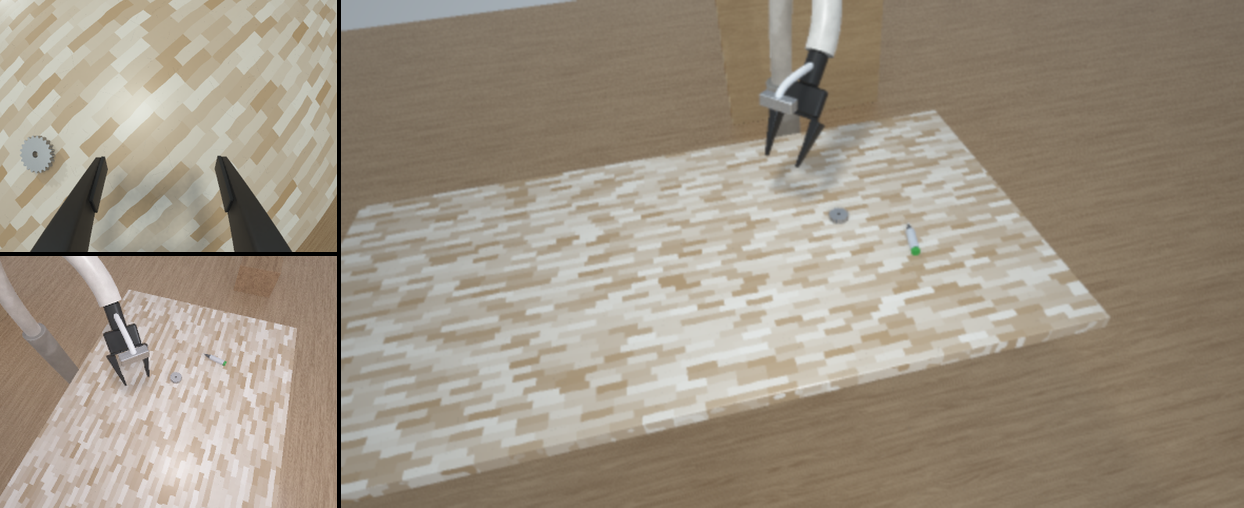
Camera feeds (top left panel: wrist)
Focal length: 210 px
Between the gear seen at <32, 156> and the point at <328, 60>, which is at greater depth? point at <328, 60>
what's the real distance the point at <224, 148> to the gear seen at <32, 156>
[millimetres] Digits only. 215
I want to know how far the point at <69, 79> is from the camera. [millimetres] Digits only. 221
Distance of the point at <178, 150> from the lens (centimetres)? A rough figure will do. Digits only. 23
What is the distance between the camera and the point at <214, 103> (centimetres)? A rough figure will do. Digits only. 24
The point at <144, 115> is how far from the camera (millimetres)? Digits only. 228
